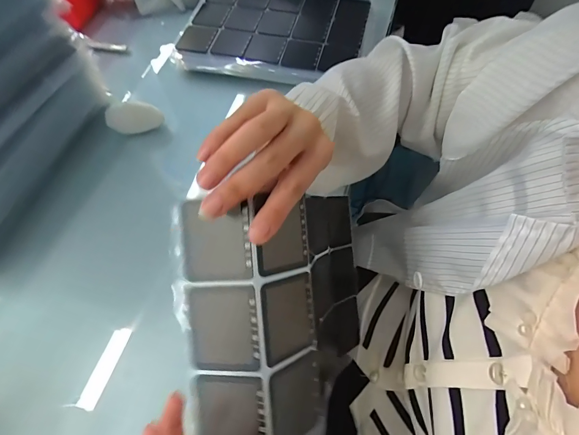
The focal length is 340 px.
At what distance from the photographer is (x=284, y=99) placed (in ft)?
0.78

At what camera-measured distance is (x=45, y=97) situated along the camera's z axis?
376 millimetres

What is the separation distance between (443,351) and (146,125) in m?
0.42

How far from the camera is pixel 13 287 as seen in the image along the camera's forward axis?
0.43 m

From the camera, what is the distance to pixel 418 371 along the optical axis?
0.30m

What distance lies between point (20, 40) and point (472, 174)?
49.1cm

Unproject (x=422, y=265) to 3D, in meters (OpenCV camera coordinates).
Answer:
(0.132, 0.048, 0.333)

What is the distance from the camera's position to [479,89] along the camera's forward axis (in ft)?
0.91

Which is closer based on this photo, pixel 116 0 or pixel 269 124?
pixel 269 124

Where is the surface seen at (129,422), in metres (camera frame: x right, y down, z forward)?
(-0.240, 0.308, 0.504)

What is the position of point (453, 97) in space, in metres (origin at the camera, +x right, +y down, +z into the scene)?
(0.159, -0.116, 0.326)

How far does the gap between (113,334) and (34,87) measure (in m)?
0.44

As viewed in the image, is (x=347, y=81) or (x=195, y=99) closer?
(x=347, y=81)

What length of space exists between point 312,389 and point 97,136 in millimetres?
450

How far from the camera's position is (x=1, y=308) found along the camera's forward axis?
0.41 m

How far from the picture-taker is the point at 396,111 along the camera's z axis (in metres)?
0.34

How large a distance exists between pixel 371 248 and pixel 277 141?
27.5 cm

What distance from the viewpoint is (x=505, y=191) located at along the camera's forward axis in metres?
0.26

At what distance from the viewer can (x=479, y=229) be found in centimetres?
28.1

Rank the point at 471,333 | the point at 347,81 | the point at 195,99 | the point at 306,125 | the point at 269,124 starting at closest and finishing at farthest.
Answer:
the point at 269,124, the point at 306,125, the point at 471,333, the point at 347,81, the point at 195,99

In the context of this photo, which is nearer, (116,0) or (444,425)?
(444,425)

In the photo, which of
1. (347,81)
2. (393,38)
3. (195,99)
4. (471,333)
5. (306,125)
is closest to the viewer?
(306,125)

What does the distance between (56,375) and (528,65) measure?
2.102 feet
